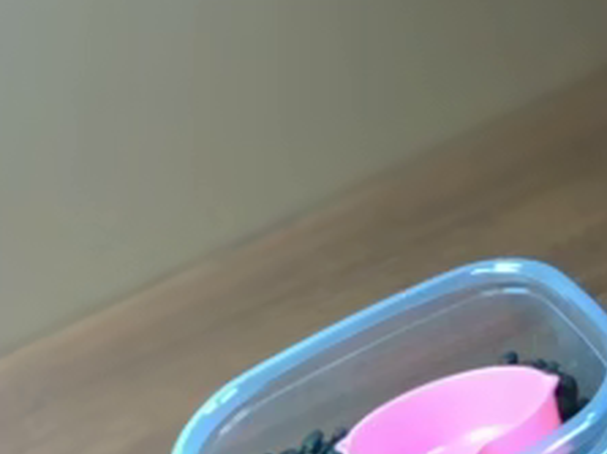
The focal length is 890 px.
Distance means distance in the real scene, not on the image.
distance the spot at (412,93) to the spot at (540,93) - 10.0 centimetres.
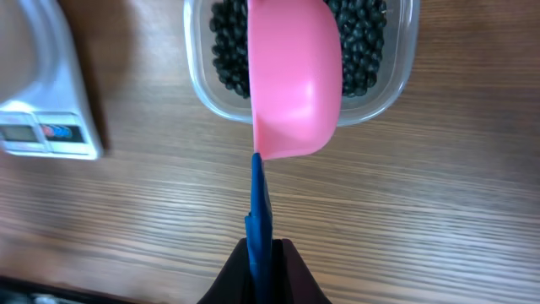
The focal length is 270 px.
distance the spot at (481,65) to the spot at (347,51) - 11.8 centimetres.
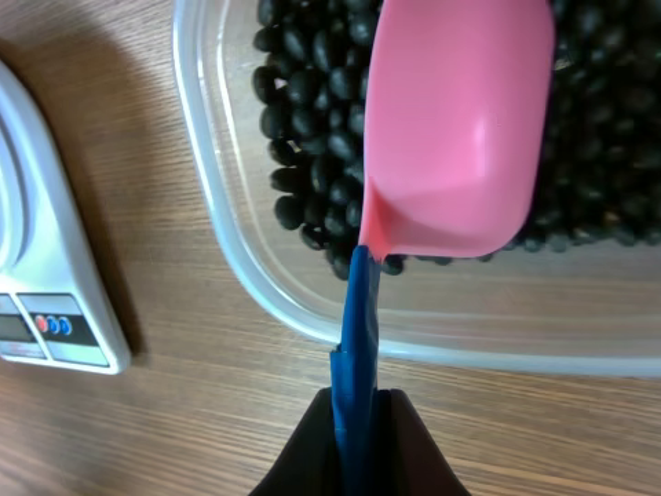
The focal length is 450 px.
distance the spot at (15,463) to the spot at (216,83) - 52.9 centimetres.
